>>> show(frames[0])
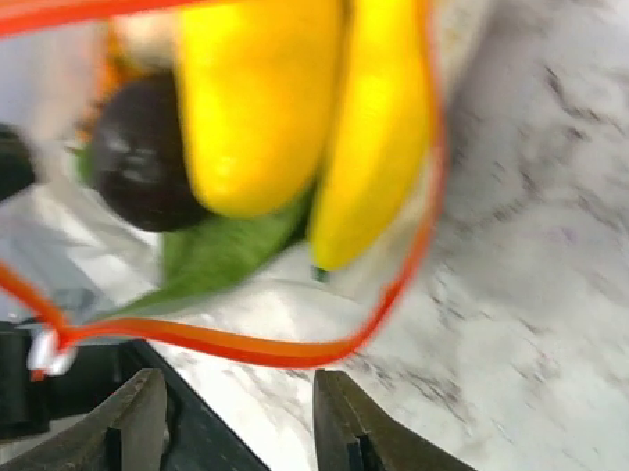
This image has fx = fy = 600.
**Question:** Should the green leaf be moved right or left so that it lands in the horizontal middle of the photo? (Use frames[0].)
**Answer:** Right

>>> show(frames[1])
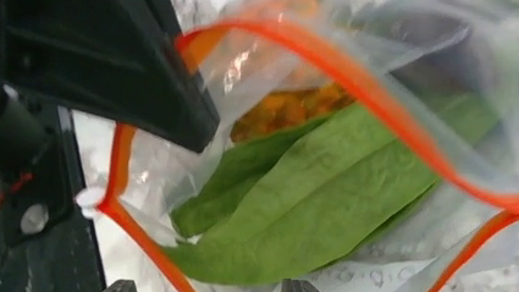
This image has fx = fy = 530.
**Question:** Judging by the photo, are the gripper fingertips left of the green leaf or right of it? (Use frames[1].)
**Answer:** Left

